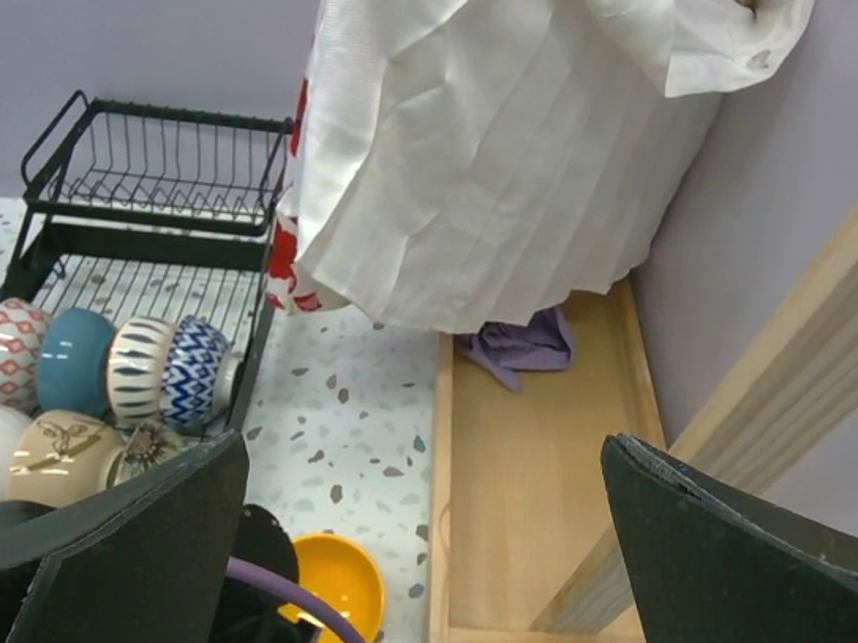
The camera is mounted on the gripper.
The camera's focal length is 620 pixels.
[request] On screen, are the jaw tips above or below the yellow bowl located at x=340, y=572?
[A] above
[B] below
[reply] [A]
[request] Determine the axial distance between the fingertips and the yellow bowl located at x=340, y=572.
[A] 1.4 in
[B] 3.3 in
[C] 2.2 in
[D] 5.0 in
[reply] [D]
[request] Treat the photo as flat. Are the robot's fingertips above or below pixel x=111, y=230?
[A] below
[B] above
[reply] [A]
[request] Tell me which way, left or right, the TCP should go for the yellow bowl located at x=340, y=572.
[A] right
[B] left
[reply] [B]
